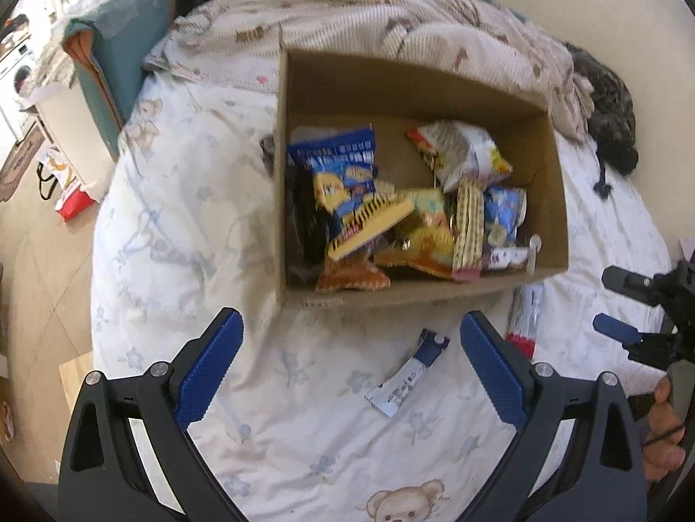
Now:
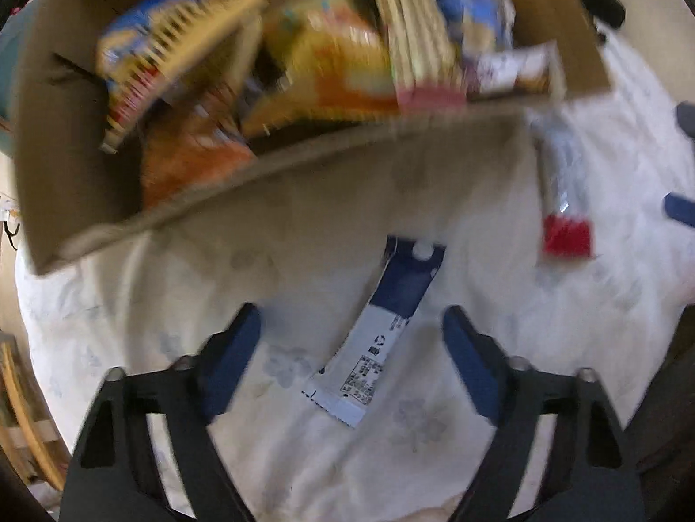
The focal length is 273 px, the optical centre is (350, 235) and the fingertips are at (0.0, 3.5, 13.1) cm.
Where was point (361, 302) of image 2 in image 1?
[405, 358]
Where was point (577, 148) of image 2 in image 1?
[540, 295]
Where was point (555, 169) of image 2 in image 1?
[521, 307]
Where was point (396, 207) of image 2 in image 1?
[431, 314]
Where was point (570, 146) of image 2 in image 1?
[535, 294]
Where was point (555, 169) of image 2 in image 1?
[522, 307]
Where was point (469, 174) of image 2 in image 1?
[470, 306]
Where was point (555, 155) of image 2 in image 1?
[524, 298]
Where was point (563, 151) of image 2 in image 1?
[530, 296]
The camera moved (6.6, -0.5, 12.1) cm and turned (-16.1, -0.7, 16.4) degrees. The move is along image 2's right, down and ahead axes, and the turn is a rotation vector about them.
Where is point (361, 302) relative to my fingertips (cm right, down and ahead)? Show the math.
Same point in image 1: (405, 358)
Lens distortion: too large to triangulate
Estimated depth ≈ 12.3 cm
Right of the camera = (x − centre x) × depth ÷ focal length = (361 − 350) × 12.3 ÷ 273 = 0.5 cm
Down from the camera = (y − centre y) × depth ÷ focal length = (302 − 235) × 12.3 ÷ 273 = 3.0 cm
Offset = (right, down, depth) − fingertips = (0.5, 3.0, 12.3) − (0.0, 3.5, 13.1) = (0.5, -0.5, -0.8) cm
Would the fingertips close on that exact spot? yes
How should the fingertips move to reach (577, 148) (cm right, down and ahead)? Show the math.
Same point in image 1: (540, 295)
Lens distortion: too large to triangulate
Estimated depth ≈ 13.9 cm
Right of the camera ≈ 16.4 cm
Down from the camera ≈ -6.3 cm
Offset = (right, down, depth) − fingertips = (16.4, -6.3, 13.9) − (0.0, 3.5, 13.1) = (16.4, -9.8, 0.8) cm
Would the fingertips close on that exact spot? no
